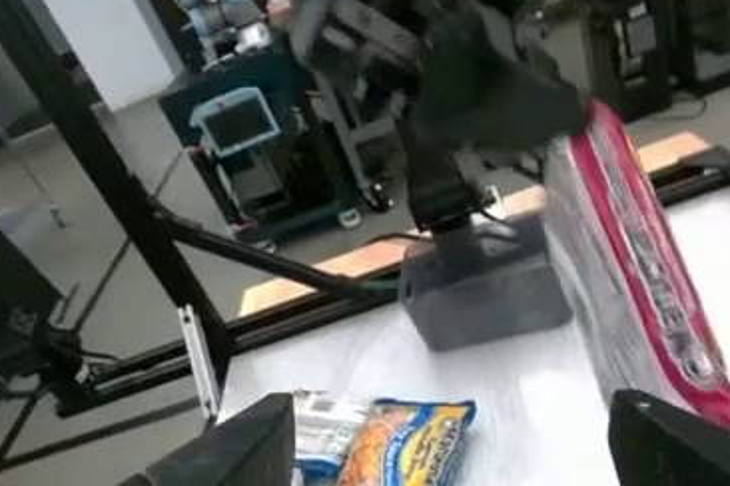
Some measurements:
<question>The maroon-red Maruchan packet seen at (613, 249) — left of the gripper or not? Yes or no?</question>
<answer>no</answer>
<question>Along the approach axis only, how far from the fingertips to the maroon-red Maruchan packet seen at (613, 249)? A rough figure will do.</question>
<answer>137 millimeters</answer>
